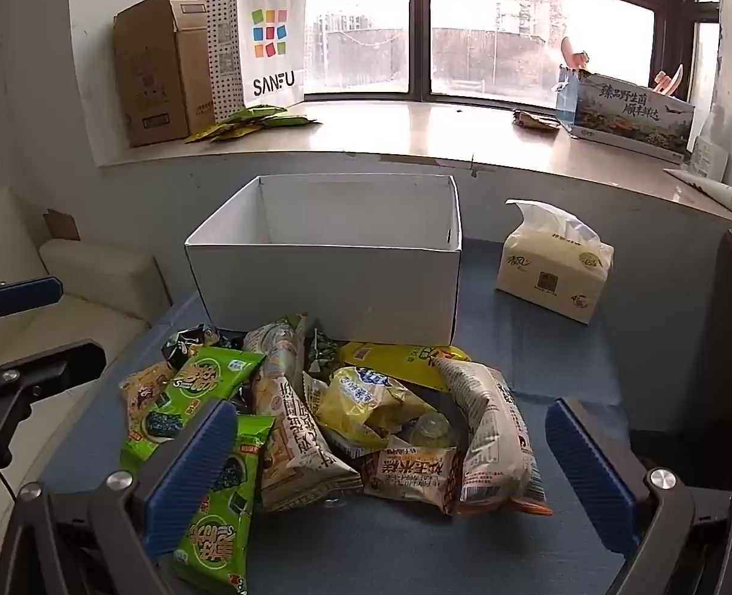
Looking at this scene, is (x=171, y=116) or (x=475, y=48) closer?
(x=171, y=116)

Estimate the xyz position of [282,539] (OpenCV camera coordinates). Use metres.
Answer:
(-0.069, 0.190, 0.244)

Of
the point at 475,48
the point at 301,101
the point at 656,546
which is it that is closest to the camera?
the point at 656,546

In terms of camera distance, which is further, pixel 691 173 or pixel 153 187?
pixel 153 187

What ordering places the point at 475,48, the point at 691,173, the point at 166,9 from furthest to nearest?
the point at 475,48
the point at 166,9
the point at 691,173

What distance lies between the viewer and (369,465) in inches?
11.08

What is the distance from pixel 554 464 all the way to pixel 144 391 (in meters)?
0.410

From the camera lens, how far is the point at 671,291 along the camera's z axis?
49.8 centimetres

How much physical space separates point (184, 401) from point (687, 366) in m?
0.897

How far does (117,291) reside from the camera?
85.0 cm

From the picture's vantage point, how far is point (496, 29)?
784 mm

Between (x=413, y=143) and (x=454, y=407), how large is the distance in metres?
0.443

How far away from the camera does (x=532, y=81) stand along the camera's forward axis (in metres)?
0.842

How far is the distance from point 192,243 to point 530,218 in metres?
0.410

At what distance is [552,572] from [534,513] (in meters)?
0.060

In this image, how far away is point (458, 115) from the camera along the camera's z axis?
30.83 inches

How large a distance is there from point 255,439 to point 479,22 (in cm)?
108.6

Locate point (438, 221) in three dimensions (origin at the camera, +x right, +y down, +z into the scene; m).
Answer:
(0.103, -0.109, 0.514)

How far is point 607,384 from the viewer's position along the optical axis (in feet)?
1.088

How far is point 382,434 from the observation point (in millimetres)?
284

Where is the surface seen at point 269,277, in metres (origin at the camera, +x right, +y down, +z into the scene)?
(-0.099, -0.021, 0.372)

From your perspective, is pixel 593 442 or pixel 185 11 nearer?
pixel 593 442

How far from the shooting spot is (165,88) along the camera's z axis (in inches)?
27.78
